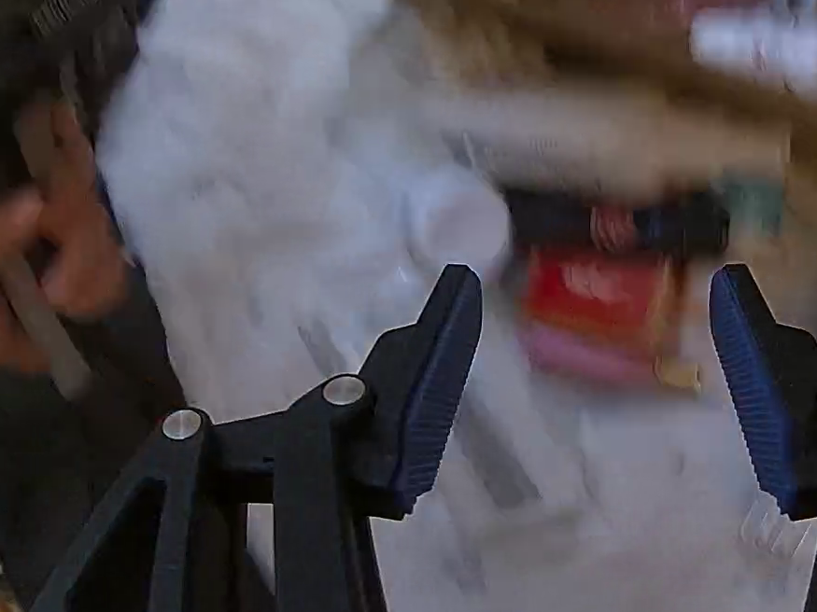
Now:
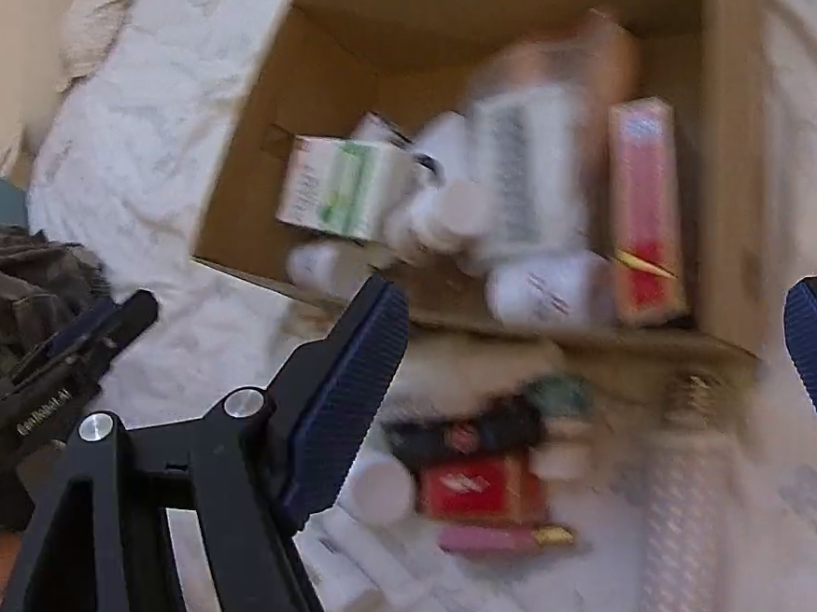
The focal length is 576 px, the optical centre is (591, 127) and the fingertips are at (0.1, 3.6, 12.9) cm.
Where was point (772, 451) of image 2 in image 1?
out of view
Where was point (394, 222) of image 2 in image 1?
out of view
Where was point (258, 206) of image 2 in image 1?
out of view
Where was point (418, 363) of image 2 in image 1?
[593, 112]
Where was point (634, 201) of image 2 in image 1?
out of view
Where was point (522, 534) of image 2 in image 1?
[640, 365]
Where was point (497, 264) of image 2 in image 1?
[710, 15]
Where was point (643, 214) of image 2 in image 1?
out of view
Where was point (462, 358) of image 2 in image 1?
[660, 119]
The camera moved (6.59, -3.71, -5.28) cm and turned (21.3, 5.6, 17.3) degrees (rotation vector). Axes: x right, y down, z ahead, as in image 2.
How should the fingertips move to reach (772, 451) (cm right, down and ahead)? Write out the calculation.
Match in image 1: out of view, so can't triangulate
Depth ≈ 19.8 cm
Right of the camera ≈ 7.3 cm
Down from the camera ≈ 13.1 cm
From the fingertips = (right, down, depth) − fingertips = (7.3, 13.1, 19.8) − (0.1, 3.6, 12.9) = (7.2, 9.5, 6.9) cm
Between the fingers? no
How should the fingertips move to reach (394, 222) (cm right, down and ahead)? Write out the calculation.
Match in image 1: out of view, so can't triangulate
Depth ≈ 29.0 cm
Right of the camera ≈ -10.5 cm
Down from the camera ≈ 5.1 cm
From the fingertips = (right, down, depth) − fingertips = (-10.5, 5.1, 29.0) − (0.1, 3.6, 12.9) = (-10.6, 1.5, 16.1) cm
Between the fingers? no
